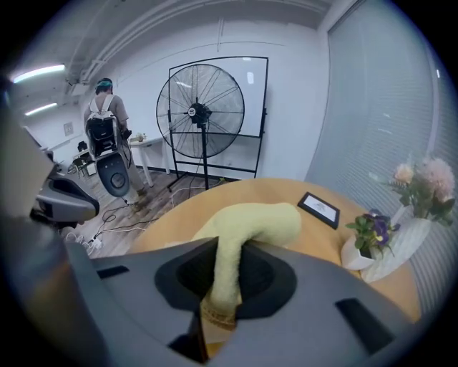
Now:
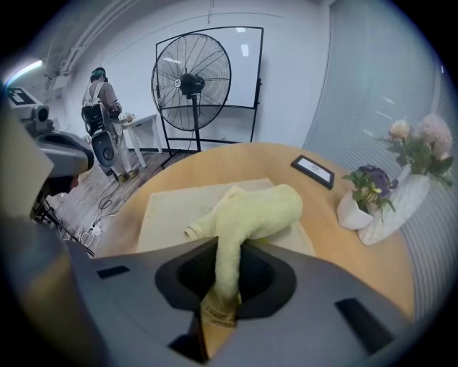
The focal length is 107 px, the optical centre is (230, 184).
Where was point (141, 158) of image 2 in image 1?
[148, 177]
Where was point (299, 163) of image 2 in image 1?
[305, 202]
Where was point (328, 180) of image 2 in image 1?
[333, 219]
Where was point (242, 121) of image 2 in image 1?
[247, 148]
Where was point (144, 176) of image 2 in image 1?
[150, 195]
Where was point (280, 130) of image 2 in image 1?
[285, 157]
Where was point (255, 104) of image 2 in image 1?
[261, 133]
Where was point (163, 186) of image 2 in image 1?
[173, 225]
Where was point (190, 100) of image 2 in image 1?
[200, 129]
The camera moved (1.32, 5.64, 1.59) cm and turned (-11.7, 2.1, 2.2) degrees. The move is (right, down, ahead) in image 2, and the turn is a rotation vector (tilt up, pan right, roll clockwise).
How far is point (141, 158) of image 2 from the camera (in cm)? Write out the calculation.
In image 1: (148, 177)
Lens distortion: too large to triangulate
Depth by eye: about 143.9 cm
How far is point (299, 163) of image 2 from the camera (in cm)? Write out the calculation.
In image 1: (305, 202)
Lens distortion: too large to triangulate
Depth by eye: about 33.5 cm
